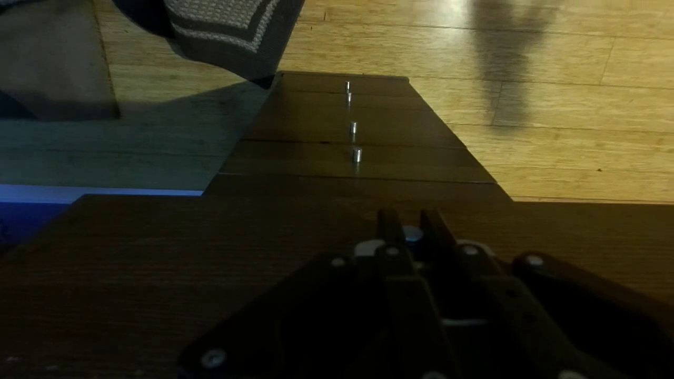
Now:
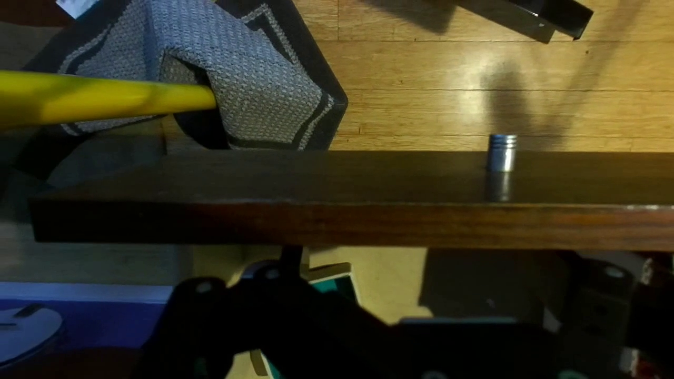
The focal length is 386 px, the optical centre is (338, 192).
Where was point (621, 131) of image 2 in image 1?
[603, 27]
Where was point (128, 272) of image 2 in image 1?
[75, 173]
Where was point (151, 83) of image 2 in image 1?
out of view
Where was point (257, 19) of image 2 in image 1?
out of view
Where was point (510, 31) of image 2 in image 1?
out of view
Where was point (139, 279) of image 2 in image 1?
[89, 180]
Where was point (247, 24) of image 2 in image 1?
out of view
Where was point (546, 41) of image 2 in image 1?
out of view
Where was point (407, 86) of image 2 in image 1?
out of view
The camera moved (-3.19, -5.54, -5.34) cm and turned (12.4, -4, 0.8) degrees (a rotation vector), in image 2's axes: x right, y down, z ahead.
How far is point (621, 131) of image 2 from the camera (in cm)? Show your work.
Same point in image 1: (603, 27)
Lens distortion: small
Without the rotation = (603, 27) rotated by (-12.4, 4, -0.8) degrees = (623, 109)
Disparity in y = 109 - 131 = -22 px
Pixels from centre = 109 - 192 = -83 px
Depth = (focal length * move down - pixels from centre * move ahead) / disparity = (386 * (-5.54) - (-83) * (-5.34)) / (-22) = (-2138.44 - 443.22) / (-22) = -2581.66 / (-22) = 117.3 cm
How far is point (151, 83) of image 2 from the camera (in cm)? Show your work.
Same point in image 1: out of view, so can't triangulate
Depth ~ 73.8 cm
